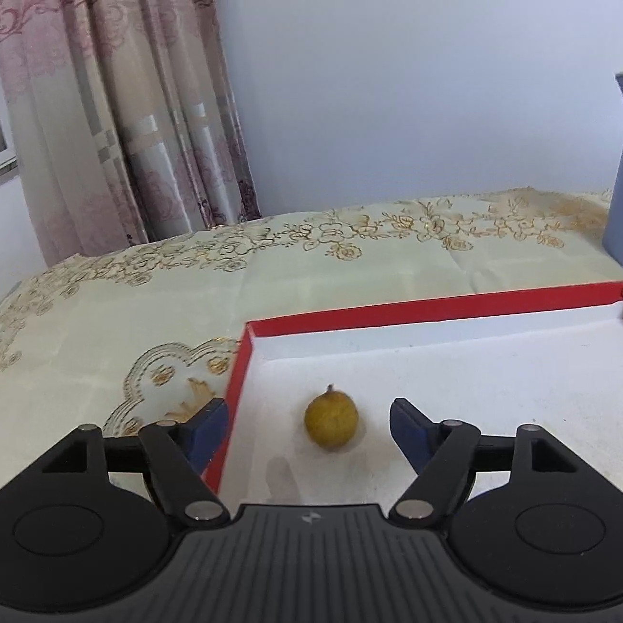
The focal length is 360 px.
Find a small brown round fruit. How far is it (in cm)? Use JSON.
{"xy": [330, 425], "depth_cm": 18.4}
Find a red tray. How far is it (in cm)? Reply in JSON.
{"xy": [408, 312], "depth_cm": 23.7}
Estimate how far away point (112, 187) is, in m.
0.650
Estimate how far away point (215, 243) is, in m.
0.440
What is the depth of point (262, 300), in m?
0.323
